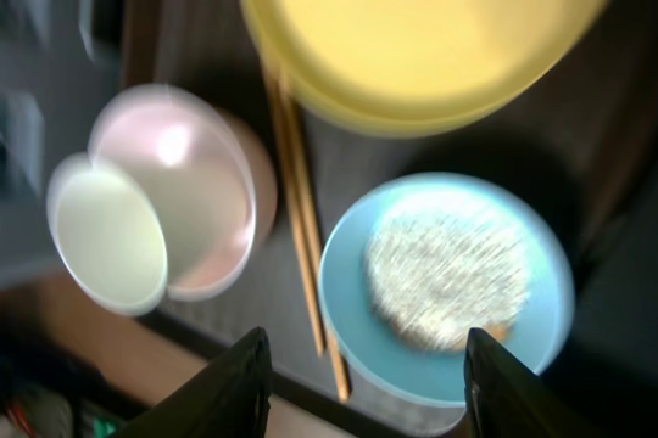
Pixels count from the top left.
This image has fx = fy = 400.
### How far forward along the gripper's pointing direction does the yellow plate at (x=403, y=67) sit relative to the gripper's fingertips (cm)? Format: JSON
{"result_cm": 15.8}

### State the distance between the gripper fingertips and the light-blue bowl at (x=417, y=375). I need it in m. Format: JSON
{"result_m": 0.155}

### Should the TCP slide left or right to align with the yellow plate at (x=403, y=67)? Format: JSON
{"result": "right"}

